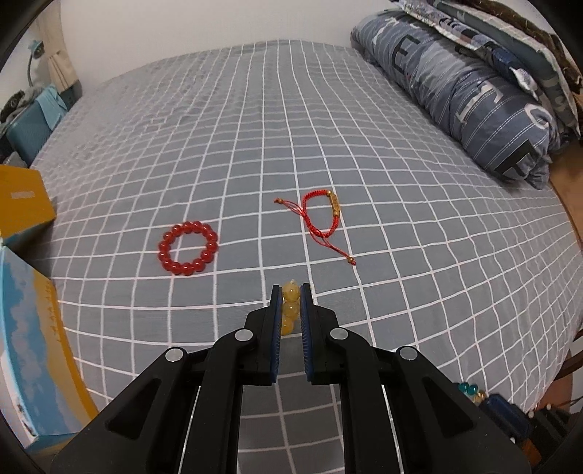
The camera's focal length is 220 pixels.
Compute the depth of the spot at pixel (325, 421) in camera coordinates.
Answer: 15.1 cm.
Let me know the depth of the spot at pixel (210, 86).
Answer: 53.7 cm.
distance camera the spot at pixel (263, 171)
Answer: 31.8 cm.
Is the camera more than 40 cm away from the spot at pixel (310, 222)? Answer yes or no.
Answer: No.
